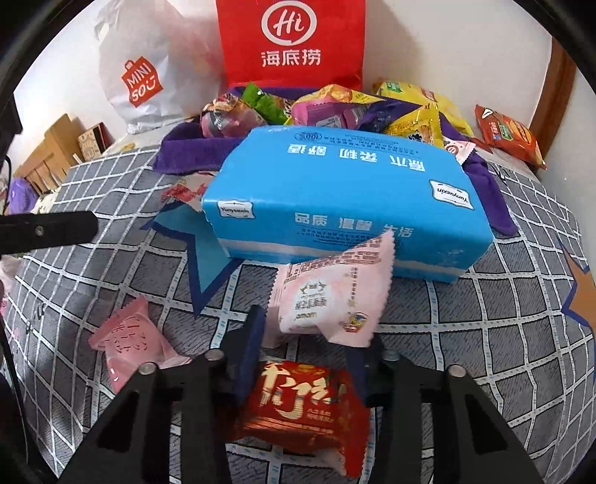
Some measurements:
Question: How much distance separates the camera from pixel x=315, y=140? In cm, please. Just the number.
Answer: 12.5

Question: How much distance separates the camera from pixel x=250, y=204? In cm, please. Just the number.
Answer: 10.4

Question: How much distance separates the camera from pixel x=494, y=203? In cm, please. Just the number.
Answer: 15.3

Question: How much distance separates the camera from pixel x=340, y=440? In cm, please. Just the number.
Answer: 6.8

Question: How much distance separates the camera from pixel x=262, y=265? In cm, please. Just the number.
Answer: 14.6

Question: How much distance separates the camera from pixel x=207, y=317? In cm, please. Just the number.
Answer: 12.5

